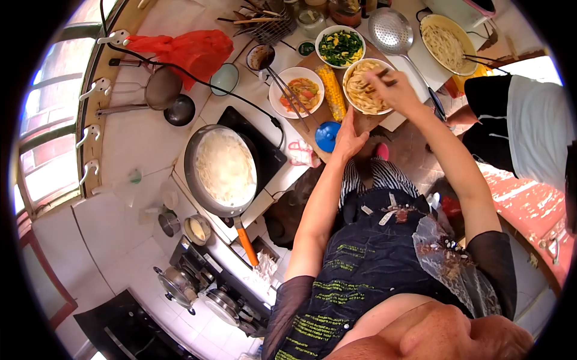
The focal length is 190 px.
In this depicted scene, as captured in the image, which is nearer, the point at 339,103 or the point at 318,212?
the point at 318,212

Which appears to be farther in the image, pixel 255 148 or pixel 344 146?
pixel 255 148

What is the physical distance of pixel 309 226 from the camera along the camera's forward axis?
0.365m

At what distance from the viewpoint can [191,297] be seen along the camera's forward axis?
0.740 m

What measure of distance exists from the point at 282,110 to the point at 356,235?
0.401m

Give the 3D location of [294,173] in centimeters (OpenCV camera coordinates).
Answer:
(-1.6, -4.7, 63.2)

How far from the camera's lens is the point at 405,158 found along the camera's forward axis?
3.866 feet

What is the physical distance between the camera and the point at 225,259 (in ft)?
2.899

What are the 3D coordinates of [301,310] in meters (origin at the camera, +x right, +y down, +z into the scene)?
(0.003, 0.162, 0.206)

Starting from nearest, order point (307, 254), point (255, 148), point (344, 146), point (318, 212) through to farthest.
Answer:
point (307, 254) → point (318, 212) → point (344, 146) → point (255, 148)

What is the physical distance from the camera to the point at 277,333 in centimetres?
18.2

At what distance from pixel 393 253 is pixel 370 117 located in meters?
0.411

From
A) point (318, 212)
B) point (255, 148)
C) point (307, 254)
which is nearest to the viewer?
point (307, 254)

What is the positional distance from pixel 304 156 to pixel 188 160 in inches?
17.85

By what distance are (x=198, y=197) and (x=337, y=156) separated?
549 millimetres

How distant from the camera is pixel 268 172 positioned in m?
0.613

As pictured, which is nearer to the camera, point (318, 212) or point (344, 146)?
point (318, 212)

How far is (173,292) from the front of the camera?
698 mm

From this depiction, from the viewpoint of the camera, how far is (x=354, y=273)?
0.227 metres

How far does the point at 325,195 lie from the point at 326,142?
8.19 inches

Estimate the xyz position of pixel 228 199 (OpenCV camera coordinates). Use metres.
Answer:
(-0.261, 0.043, 0.651)

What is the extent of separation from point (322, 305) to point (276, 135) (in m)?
0.520

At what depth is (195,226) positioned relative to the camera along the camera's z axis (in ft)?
2.803
